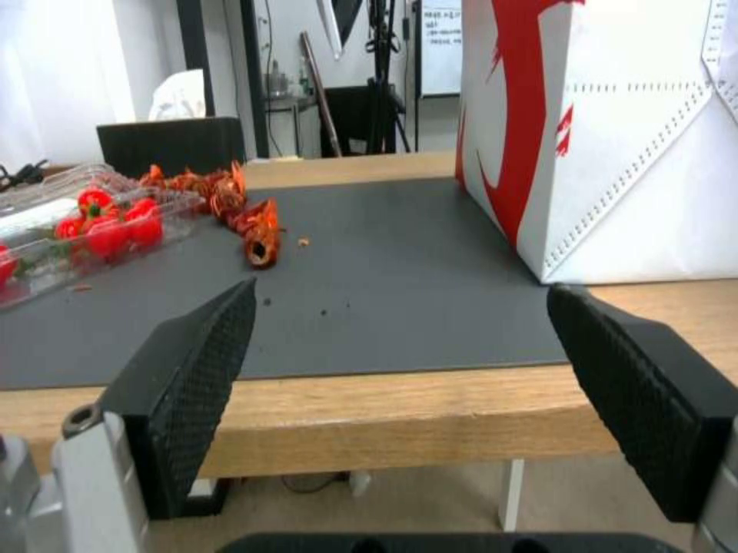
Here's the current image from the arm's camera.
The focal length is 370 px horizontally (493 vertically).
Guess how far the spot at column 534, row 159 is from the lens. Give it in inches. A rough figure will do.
About 10 in from the camera.
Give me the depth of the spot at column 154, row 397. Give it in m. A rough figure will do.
About 0.08 m.
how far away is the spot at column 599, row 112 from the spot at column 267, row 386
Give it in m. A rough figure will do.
Around 0.22 m, point to point.
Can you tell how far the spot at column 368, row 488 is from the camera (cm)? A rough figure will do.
It's about 115 cm away.
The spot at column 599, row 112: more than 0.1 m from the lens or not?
yep
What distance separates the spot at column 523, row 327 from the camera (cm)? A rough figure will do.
Roughly 22 cm.
